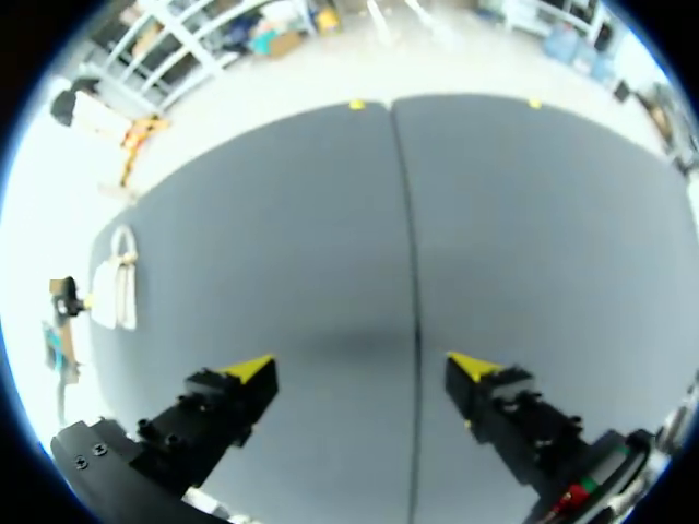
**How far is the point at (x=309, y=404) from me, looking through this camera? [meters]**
0.213 m

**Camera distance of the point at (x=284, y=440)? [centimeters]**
21.3 cm

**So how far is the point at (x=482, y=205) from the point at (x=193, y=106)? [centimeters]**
65.2 cm

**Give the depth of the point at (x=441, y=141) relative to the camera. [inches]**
8.7 in

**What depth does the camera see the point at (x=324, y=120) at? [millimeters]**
254 mm

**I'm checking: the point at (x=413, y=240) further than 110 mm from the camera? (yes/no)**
Yes

